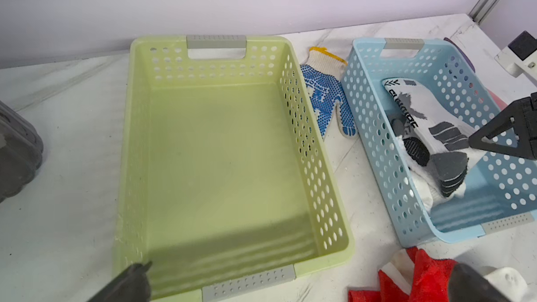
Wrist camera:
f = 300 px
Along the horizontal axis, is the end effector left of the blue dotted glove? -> Yes
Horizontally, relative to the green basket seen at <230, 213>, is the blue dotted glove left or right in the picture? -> Right
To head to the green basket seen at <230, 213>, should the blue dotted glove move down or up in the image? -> Down
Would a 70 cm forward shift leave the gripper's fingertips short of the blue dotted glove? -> No
